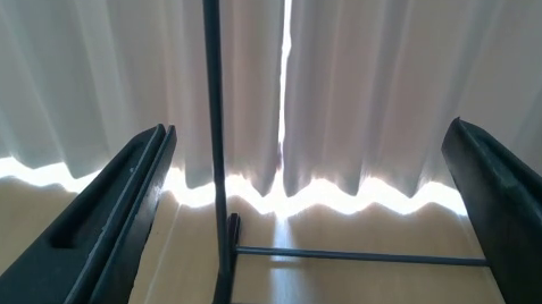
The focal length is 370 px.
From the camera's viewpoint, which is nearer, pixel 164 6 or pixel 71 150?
pixel 164 6

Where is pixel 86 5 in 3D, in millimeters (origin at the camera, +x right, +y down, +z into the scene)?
(-409, -327, 819)

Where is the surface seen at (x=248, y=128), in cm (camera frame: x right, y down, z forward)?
(-6.2, -6.3, 98.2)

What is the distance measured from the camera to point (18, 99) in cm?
98.5

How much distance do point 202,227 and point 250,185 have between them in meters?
0.187

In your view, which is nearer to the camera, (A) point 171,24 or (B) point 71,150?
(A) point 171,24

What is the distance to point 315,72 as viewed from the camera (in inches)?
34.25

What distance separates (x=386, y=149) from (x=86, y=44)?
801mm

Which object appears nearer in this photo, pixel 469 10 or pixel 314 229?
pixel 469 10

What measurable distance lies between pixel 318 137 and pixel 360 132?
0.368 ft

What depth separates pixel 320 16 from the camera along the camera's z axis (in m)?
0.789

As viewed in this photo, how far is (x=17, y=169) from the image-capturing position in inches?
44.75

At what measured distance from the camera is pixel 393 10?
2.487 feet

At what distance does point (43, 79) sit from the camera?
3.042 feet

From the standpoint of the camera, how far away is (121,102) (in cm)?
96.5

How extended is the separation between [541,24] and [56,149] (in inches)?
50.10

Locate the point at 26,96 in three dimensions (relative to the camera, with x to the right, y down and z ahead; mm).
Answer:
(-645, -146, 979)

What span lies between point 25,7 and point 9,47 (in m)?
0.131

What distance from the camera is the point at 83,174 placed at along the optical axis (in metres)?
1.115

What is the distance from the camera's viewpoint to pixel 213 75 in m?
0.567

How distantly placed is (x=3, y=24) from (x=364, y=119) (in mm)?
876
